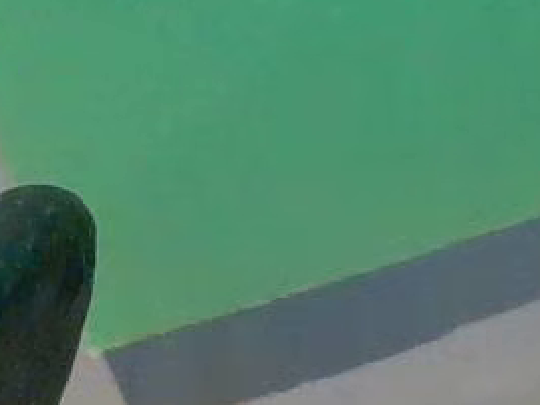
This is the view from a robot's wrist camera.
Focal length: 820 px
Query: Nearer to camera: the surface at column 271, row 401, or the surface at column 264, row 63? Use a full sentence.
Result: Depth-wise, of the surface at column 271, row 401 and the surface at column 264, row 63, the nearer is the surface at column 264, row 63.
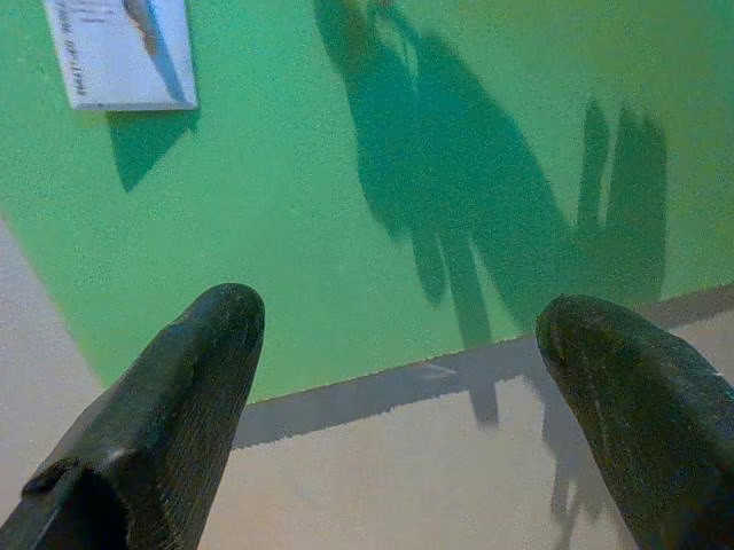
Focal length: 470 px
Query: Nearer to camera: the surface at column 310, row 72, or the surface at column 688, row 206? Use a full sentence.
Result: Depth-wise, of the surface at column 310, row 72 and the surface at column 688, row 206, the nearer is the surface at column 310, row 72.
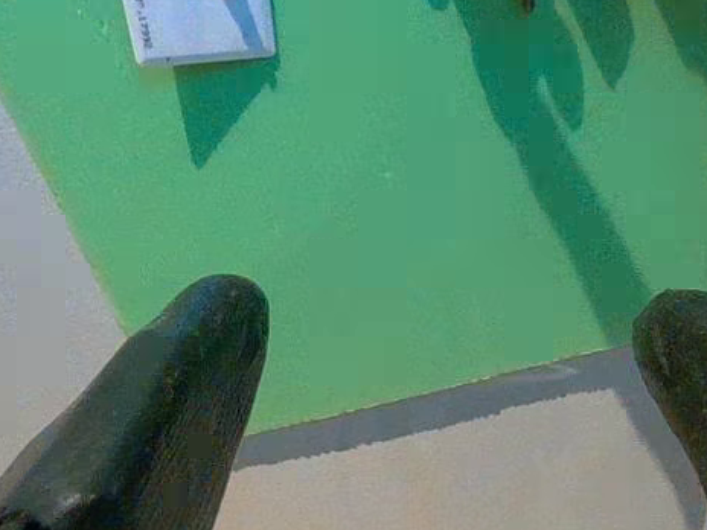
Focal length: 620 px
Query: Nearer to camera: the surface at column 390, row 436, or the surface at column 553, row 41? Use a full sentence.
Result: Depth-wise, of the surface at column 390, row 436 and the surface at column 553, row 41, the nearer is the surface at column 553, row 41.
